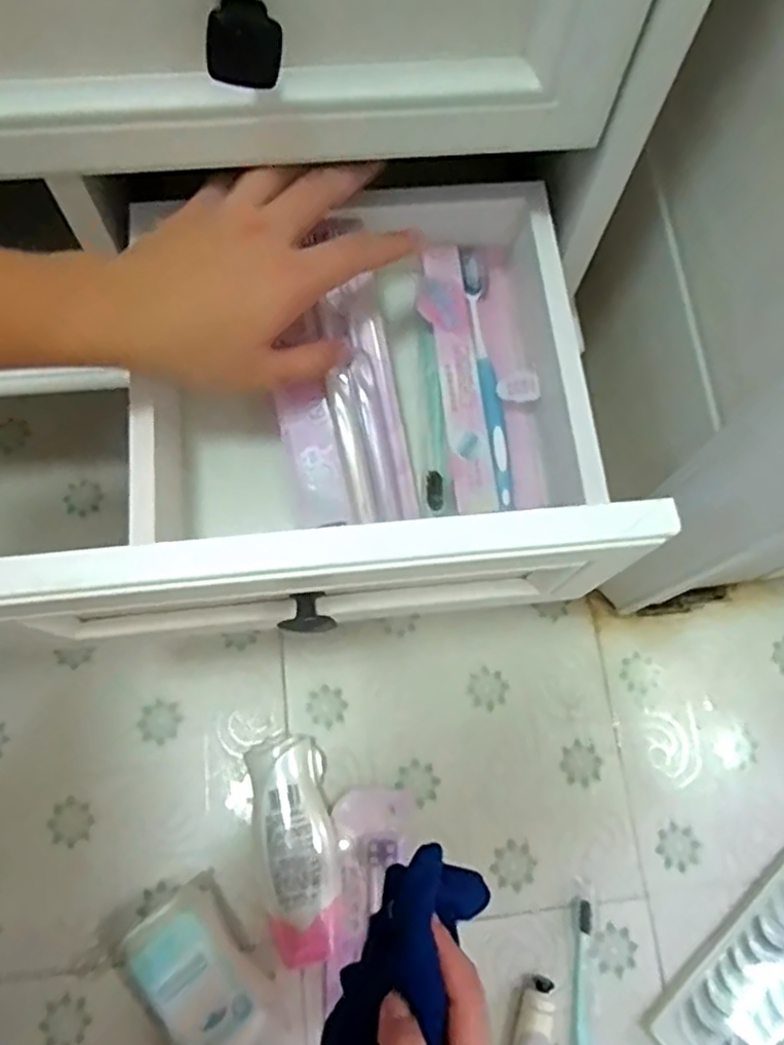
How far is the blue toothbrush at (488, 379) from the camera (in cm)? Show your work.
Opposite edges: (470, 248), (511, 510)
Real size across the line of sight ≈ 17.2 cm
Size in the image = √((511 − 470)² + (510 − 248)²) = 265 px
Focal length ≈ 690 px
Depth = focal length × real size ÷ size in the image = 690 × 17.2 ÷ 265 = 44.8 cm
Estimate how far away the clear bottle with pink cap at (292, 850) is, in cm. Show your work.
Opposite edges: (281, 734), (314, 964)
Real size across the line of sight ≈ 19.7 cm
Size in the image = √((314 − 281)² + (964 − 734)²) = 232 px
Depth = focal length × real size ÷ size in the image = 690 × 19.7 ÷ 232 = 58.6 cm
